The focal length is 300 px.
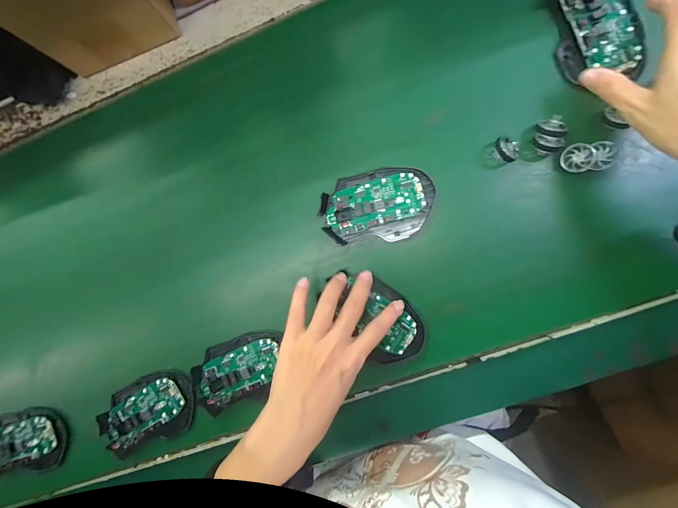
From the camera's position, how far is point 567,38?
0.966 ft

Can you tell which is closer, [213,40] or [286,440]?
[286,440]

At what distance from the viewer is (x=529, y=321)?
326 millimetres

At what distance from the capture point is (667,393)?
613mm

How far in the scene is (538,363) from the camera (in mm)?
302

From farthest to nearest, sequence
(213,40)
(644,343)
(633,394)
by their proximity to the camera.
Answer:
(633,394) → (213,40) → (644,343)

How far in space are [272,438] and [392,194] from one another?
24.2cm

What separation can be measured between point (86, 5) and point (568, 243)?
0.541 meters

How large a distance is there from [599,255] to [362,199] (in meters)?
0.236

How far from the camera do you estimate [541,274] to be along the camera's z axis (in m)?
0.322

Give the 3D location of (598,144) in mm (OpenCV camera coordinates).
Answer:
(240, -101, 282)

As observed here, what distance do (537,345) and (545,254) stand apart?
9.4 centimetres

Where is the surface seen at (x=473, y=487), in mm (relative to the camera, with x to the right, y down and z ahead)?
(99, 173, 224)

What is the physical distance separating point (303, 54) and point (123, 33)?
0.198 m

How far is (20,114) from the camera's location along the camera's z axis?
38.5cm

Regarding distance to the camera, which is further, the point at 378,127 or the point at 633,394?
the point at 633,394

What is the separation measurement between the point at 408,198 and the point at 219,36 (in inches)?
10.85

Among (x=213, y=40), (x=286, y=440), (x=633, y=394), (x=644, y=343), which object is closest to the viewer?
(x=286, y=440)

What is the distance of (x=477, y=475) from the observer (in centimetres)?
23.5

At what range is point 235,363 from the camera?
1.104ft

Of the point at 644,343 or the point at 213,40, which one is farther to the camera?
the point at 213,40

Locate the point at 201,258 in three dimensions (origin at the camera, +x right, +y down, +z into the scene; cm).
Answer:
(-48.0, 1.4, 106.3)

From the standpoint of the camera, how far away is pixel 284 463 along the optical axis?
243mm
